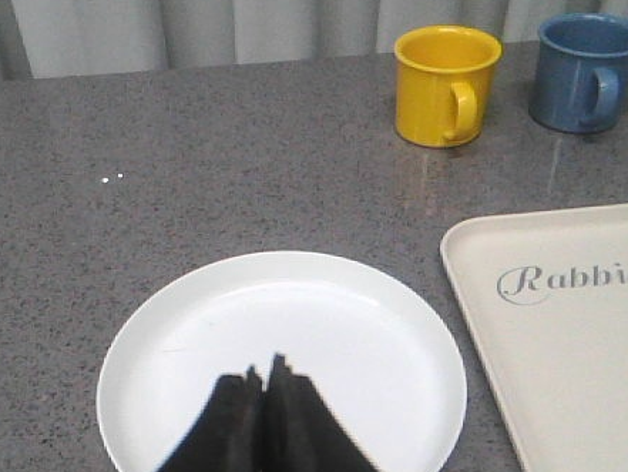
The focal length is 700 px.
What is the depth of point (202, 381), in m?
0.378
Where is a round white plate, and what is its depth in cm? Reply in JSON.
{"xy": [349, 327], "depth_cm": 40.1}
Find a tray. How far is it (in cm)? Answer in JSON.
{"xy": [590, 304], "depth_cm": 39.7}
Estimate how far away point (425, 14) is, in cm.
65.7
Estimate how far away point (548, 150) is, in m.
0.523
